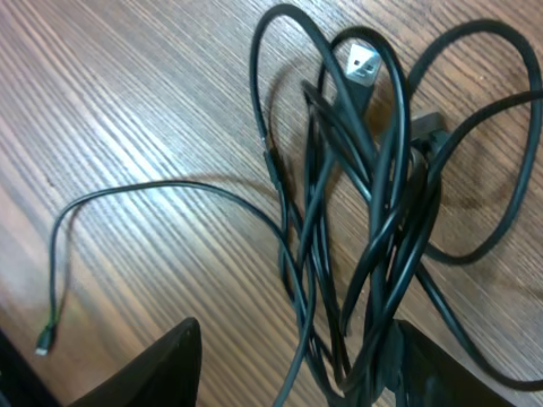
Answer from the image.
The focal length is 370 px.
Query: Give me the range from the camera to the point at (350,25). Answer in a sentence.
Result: The point at (350,25) is at a depth of 168mm.
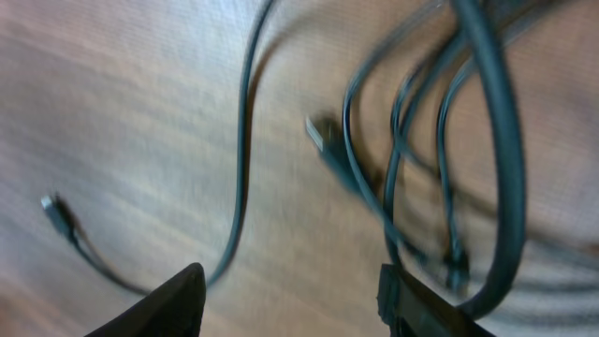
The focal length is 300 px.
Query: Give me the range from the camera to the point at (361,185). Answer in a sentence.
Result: The point at (361,185) is at a depth of 142mm.
